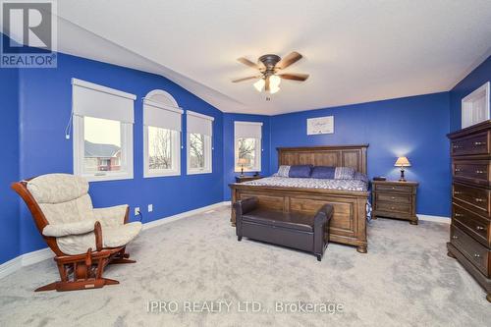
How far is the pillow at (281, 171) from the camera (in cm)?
497.7
